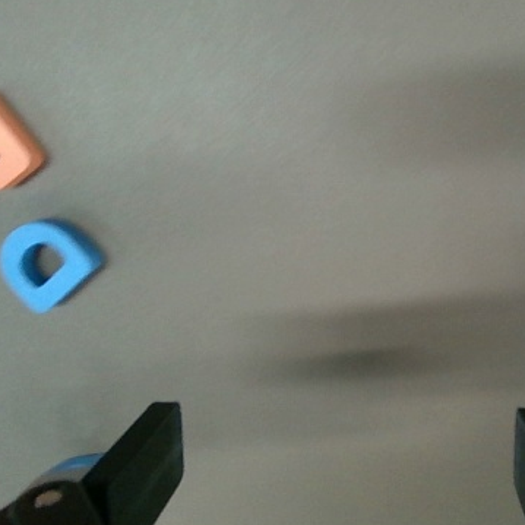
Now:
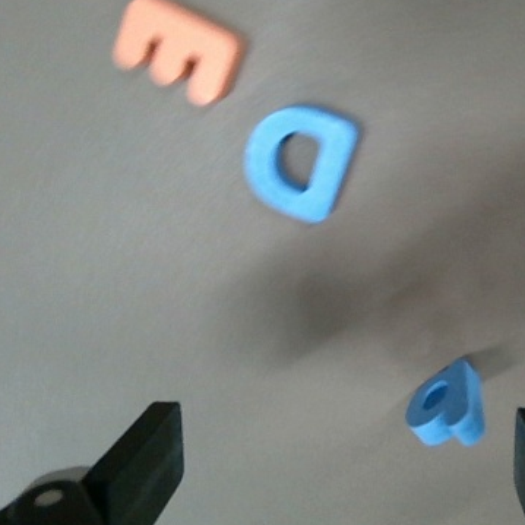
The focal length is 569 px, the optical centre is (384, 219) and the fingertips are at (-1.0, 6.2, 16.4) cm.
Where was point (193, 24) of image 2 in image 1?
[6, 128]
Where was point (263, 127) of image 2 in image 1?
[25, 230]
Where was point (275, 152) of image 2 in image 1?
[29, 251]
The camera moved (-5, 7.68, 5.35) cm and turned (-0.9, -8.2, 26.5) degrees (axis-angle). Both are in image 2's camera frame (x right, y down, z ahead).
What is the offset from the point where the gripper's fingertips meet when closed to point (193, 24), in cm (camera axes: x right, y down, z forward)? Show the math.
In image 1: (6, 128)
Lens distortion: small
With the camera's turn undone = (6, 128) rotated by (0.9, 8.2, -26.5) degrees = (109, 273)
Disparity in y = 273 - 24 = 249 px
Pixels from centre = 273 - 219 = 54 px
Depth = (focal length × move down - pixels from centre × move ahead) / disparity = (569 × 7.68 - 54 × 5.35) / 249 = (4369.92 - 288.9) / 249 = 4081.02 / 249 = 16.4 cm
Right of the camera = (x - centre x) × depth / focal length = (193 - 384) × 16.4 / 569 = -5.5 cm
Down from the camera = (y - centre y) × depth / focal length = (24 - 219) × 16.4 / 569 = -5.6 cm
From the fingertips = (right, down, depth) - fingertips = (-5.5, -5.6, 16.4) - (-1.0, 6.2, 16.4) = (-4.5, -11.8, 0.0) cm
Between the fingers? no
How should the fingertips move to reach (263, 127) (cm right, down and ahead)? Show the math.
In image 1: (25, 230)
Lens distortion: small
With the camera's turn undone = (25, 230) rotated by (0.9, 8.2, -26.5) degrees = (165, 351)
Disparity in y = 351 - 127 = 224 px
Pixels from centre = 351 - 219 = 132 px
Depth = (focal length × move down - pixels from centre × move ahead) / disparity = (569 × 7.68 - 132 × 5.35) / 224 = (4369.92 - 706.2) / 224 = 3663.72 / 224 = 16.4 cm
Right of the camera = (x - centre x) × depth / focal length = (263 - 384) × 16.4 / 569 = -3.5 cm
Down from the camera = (y - centre y) × depth / focal length = (127 - 219) × 16.4 / 569 = -2.7 cm
From the fingertips = (right, down, depth) - fingertips = (-3.5, -2.7, 16.4) - (-1.0, 6.2, 16.4) = (-2.5, -8.9, 0.0) cm
Between the fingers? no
